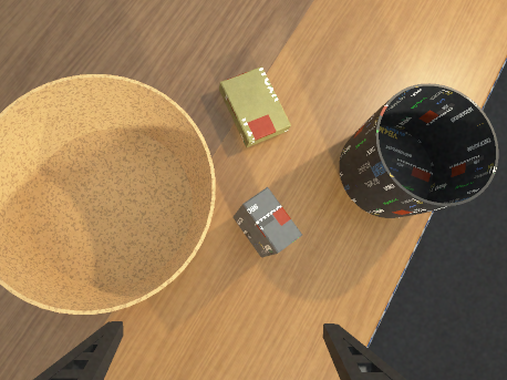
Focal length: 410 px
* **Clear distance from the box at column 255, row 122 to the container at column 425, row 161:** 44 millimetres
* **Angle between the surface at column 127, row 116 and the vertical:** 14°
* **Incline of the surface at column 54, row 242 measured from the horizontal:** 0°
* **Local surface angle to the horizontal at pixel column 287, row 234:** 0°
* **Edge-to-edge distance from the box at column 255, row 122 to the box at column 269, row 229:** 42 millimetres
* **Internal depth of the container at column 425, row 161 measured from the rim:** 64 millimetres
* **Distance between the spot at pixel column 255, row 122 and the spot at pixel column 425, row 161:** 138 millimetres
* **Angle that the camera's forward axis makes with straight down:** 15°
